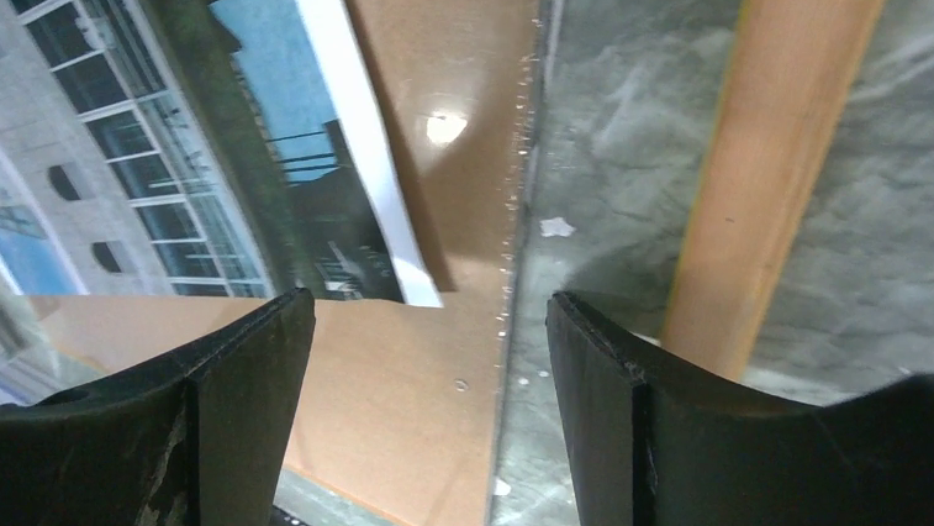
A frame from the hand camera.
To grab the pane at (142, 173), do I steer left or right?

For the pane at (142, 173), it's left.

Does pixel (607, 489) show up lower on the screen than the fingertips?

Yes.

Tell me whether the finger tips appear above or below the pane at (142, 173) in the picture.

The finger tips appear below the pane at (142, 173) in the picture.

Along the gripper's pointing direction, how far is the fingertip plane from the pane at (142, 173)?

Approx. 66 millimetres.

